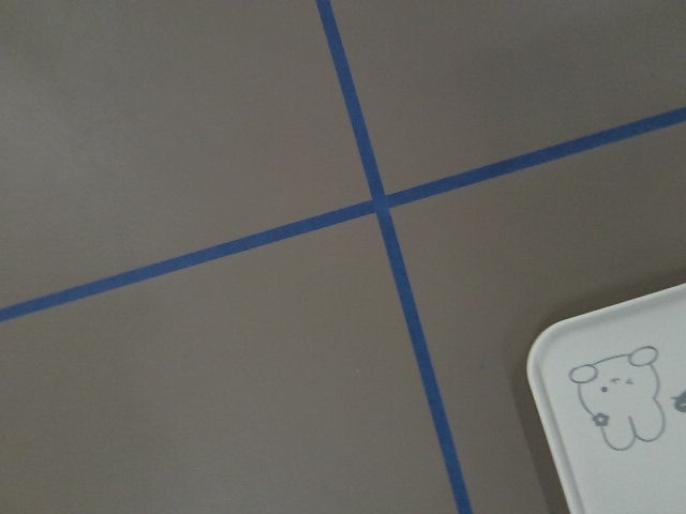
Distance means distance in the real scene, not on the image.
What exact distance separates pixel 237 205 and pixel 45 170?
6.13 inches

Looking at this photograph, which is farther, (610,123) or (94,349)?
(94,349)

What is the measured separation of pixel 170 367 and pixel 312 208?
0.159m

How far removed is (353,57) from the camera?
1.200 feet

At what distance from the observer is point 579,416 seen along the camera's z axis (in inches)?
13.41

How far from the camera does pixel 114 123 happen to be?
1.252 ft

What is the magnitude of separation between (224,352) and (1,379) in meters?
0.179

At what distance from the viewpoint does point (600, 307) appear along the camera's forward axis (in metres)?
0.344

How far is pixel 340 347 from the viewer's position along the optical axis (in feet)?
1.181

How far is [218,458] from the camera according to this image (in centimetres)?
36.6

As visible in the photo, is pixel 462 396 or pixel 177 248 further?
pixel 177 248

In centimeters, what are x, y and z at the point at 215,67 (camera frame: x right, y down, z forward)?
(-9.6, -14.5, 37.6)

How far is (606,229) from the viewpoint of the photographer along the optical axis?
345 millimetres

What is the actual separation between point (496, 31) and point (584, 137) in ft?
0.322

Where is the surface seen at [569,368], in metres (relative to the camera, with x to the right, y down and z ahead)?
(0.155, 0.075, 0.342)

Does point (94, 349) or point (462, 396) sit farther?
point (94, 349)

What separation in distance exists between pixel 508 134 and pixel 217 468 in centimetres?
32.1

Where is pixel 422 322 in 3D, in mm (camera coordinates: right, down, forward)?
(57, 45, 355)

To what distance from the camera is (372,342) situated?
0.358 meters

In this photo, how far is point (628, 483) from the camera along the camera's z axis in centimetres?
33.7

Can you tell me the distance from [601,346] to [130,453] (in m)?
0.349
